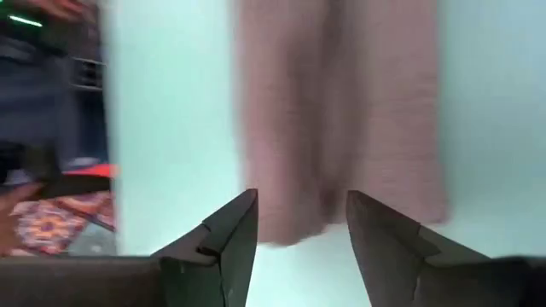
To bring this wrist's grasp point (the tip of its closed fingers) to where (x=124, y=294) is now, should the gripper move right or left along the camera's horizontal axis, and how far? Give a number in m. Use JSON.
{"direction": "left", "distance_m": 0.030}

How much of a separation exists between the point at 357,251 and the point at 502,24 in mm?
155

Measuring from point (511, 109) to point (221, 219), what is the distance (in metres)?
0.168

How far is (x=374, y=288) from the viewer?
0.083 metres

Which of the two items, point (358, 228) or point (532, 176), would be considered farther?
point (532, 176)

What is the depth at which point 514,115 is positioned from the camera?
149mm

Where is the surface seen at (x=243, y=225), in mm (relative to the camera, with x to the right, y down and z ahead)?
(-8, 20, 77)

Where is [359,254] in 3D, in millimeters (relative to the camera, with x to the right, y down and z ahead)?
(29, 34, 93)

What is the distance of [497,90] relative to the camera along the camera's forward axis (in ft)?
0.503

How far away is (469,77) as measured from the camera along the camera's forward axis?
0.529 feet

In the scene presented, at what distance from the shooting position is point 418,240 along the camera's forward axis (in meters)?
0.067

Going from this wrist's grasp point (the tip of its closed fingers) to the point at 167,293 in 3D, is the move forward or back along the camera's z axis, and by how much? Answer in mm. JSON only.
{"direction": "back", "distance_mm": 73}

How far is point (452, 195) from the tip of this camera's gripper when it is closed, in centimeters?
11.1

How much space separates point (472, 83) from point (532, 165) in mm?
54

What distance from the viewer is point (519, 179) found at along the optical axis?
0.149 m

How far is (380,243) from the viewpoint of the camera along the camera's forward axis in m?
0.078

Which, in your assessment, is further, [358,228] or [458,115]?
[458,115]

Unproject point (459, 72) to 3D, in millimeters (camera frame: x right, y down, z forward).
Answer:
(112, -50, 164)

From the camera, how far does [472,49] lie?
160 mm

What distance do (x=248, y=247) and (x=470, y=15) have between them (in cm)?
18.1

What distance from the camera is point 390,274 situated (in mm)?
73

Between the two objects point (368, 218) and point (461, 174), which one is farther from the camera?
point (461, 174)

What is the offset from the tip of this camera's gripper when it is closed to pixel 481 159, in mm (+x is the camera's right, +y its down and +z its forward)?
(110, -15, 50)

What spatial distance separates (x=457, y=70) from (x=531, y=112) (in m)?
0.043

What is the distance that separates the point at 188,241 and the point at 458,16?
7.64 inches
